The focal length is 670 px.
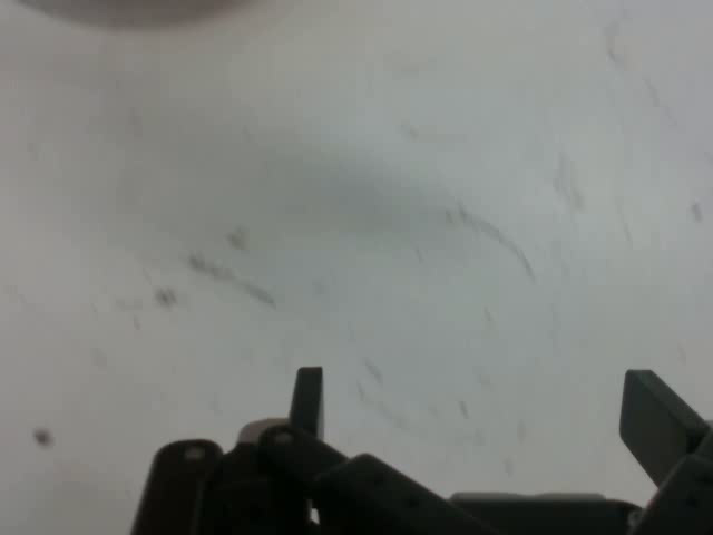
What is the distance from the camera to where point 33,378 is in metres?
0.327

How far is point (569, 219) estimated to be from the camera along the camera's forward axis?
0.362 m

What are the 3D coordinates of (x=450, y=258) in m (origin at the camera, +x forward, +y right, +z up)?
(0.353, 0.049, 0.005)

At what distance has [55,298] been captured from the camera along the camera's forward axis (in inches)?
13.13

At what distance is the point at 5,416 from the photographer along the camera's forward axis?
323 mm

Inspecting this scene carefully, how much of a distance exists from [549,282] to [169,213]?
200 millimetres

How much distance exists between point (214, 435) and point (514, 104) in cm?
23.4

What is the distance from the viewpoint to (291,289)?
34.4cm

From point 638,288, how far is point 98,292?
278mm

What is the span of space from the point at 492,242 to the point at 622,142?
0.306ft

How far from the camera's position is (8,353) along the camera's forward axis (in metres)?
0.327

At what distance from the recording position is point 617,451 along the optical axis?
1.134ft

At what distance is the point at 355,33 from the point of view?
1.210 feet

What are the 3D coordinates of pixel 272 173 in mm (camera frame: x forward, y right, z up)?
(352, -44, 49)

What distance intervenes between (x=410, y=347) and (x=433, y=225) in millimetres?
65

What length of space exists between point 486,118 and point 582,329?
0.405ft

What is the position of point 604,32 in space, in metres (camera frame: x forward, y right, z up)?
(0.382, 0.139, 0.132)

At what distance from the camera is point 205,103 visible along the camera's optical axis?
1.166 ft
